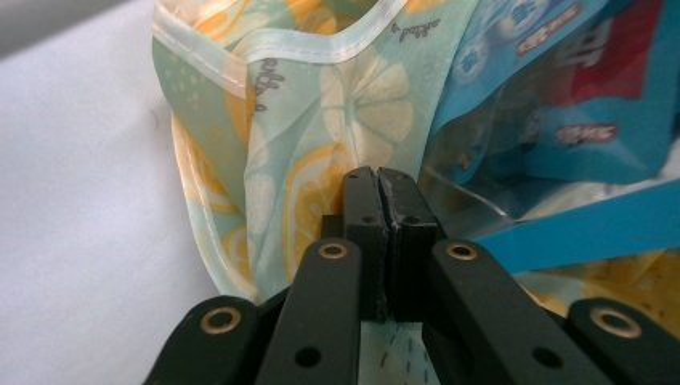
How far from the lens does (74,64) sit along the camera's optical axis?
0.318ft

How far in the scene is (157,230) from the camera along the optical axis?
3.60 inches

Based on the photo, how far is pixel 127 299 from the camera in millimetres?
83

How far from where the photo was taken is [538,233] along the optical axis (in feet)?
0.240

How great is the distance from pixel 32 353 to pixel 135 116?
6.2 centimetres

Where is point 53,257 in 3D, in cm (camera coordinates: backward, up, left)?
(-8.0, -1.5, 6.7)

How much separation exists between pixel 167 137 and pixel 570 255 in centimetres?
10.5

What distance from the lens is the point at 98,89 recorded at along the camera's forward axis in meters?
0.098

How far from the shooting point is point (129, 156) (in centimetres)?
9.5

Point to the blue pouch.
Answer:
(562, 79)

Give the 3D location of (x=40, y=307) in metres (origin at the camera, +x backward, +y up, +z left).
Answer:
(-0.077, -0.025, 0.066)

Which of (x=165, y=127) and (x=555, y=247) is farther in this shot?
(x=165, y=127)

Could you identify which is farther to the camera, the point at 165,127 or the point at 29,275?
the point at 165,127

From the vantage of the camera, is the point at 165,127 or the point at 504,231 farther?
the point at 165,127

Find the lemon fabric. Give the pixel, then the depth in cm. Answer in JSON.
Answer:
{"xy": [281, 121], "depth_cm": 8.4}

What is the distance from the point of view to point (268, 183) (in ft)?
0.269

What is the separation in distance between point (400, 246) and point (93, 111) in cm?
9.0

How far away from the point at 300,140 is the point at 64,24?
79 millimetres

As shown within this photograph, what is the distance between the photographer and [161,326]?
8.4 centimetres
